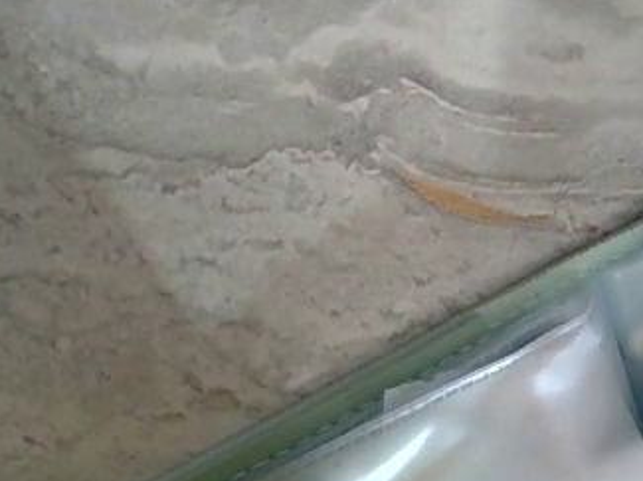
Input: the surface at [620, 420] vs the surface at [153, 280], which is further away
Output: The surface at [620, 420].
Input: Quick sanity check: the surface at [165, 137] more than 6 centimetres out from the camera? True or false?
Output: True.
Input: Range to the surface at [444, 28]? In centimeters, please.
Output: Around 9.6 centimetres.
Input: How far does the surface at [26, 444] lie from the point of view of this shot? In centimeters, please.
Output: Around 8.4 centimetres.
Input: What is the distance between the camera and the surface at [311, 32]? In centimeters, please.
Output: Around 8.9 centimetres.
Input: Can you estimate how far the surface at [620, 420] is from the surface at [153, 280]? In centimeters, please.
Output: Around 6.8 centimetres.
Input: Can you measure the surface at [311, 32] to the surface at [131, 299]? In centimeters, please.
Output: Around 3.7 centimetres.
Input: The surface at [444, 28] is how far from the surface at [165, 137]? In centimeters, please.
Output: Around 3.7 centimetres.
